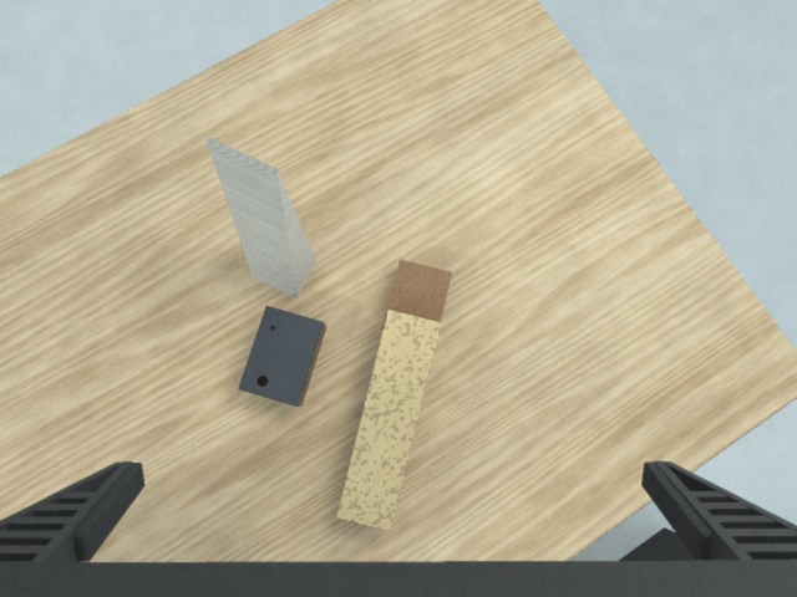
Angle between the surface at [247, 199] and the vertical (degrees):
11
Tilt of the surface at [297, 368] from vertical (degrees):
90
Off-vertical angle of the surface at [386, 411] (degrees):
81
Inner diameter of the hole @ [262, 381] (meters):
0.009
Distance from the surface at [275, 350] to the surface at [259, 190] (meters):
0.161
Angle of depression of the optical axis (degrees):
79
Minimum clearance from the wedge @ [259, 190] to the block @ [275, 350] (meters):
0.016
